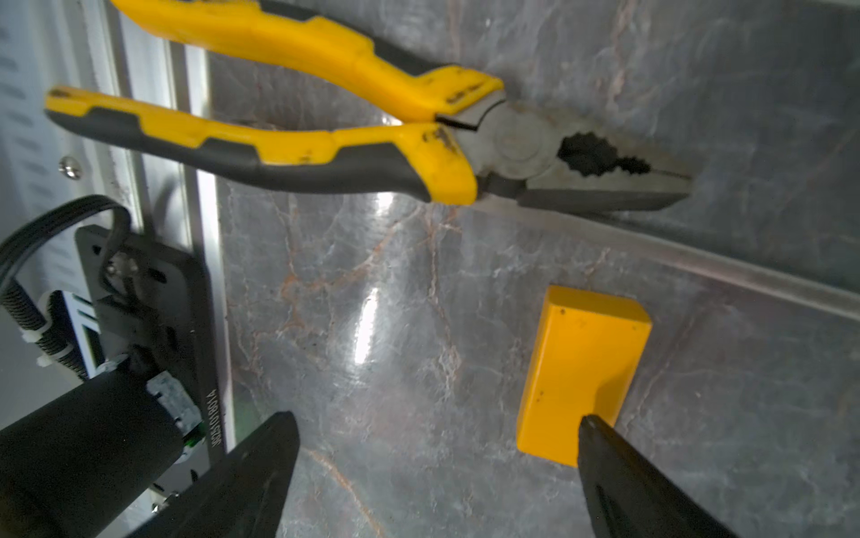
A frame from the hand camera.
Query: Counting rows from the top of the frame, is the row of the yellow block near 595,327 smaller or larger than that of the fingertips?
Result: Smaller.
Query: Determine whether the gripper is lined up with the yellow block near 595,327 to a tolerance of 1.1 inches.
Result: No.
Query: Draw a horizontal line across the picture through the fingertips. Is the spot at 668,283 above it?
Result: Yes.
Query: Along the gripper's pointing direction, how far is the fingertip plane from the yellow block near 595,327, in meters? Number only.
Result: 0.011
